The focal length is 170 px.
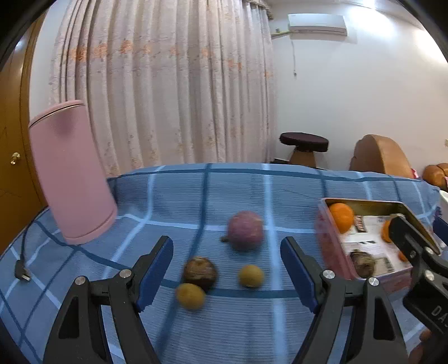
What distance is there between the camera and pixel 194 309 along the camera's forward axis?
136 mm

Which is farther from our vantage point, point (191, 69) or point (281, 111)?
point (281, 111)

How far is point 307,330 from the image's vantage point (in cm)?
10.9

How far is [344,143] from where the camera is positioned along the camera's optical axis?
1.936 metres

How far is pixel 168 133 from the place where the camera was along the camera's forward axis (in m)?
1.066

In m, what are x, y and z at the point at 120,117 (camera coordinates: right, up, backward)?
(-0.577, 0.413, -0.750)

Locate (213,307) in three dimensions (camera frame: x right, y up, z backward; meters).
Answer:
(-0.012, -0.114, -0.144)

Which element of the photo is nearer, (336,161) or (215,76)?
(215,76)

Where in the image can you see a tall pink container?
(70, 174)

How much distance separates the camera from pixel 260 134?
2074 millimetres

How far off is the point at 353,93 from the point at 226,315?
2.608 metres

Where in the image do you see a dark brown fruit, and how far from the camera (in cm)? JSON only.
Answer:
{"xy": [199, 273], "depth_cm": 16.2}

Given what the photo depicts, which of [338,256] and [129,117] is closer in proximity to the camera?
[338,256]

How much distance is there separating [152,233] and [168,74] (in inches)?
42.63

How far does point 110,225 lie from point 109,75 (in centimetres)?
88.5

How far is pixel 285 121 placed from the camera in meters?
2.279

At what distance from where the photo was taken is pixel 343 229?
0.201 metres

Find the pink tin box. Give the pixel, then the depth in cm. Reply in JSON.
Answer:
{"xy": [333, 252], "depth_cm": 16.1}

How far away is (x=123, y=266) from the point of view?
0.181 meters

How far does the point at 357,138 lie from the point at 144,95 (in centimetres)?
250.2

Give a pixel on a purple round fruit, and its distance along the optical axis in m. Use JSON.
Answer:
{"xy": [246, 230], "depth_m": 0.190}
